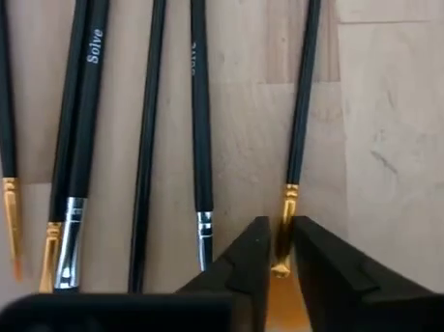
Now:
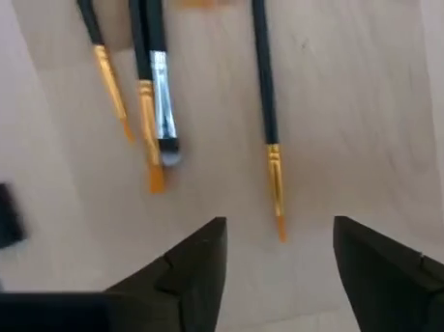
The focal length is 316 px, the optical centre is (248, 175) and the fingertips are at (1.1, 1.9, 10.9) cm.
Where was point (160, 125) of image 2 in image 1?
[58, 274]
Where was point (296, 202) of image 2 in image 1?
out of view
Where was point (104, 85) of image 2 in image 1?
[5, 220]
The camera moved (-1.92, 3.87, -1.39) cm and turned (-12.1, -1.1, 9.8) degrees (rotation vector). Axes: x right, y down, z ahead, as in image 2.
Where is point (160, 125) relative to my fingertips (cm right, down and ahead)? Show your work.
Match in image 1: (58, 274)
Lens distortion: small
Corrected for the turn = (58, 274) rotated by (12.1, 1.1, -9.8) degrees = (88, 232)
Disparity in y = 232 - 125 = 107 px
Pixels from centre = 232 - 175 = 57 px
Depth = (focal length * move down - pixels from centre * move ahead) / disparity = (316 * 3.87 - 57 * (-1.39)) / 107 = (1222.92 - (-79.23)) / 107 = 1302.15 / 107 = 12.2 cm
Right of the camera = (x - centre x) * depth / focal length = (160 - 248) * 12.2 / 316 = -3.4 cm
Down from the camera = (y - centre y) * depth / focal length = (125 - 175) * 12.2 / 316 = -1.9 cm
Offset = (right, down, depth) - fingertips = (-3.4, -1.9, 12.2) - (1.1, 1.9, 10.9) = (-4.5, -3.8, 1.3) cm
Would the fingertips close on that exact spot? no
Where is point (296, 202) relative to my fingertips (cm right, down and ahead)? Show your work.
Match in image 1: out of view, so can't triangulate
Estimated depth ~ 12.6 cm
Right of the camera = (x - centre x) * depth / focal length = (296 - 248) * 12.6 / 316 = 1.9 cm
Down from the camera = (y - centre y) * depth / focal length = (202 - 175) * 12.6 / 316 = 1.1 cm
Offset = (right, down, depth) - fingertips = (1.9, 1.1, 12.6) - (1.1, 1.9, 10.9) = (0.8, -0.8, 1.7) cm
Would the fingertips close on that exact spot? no
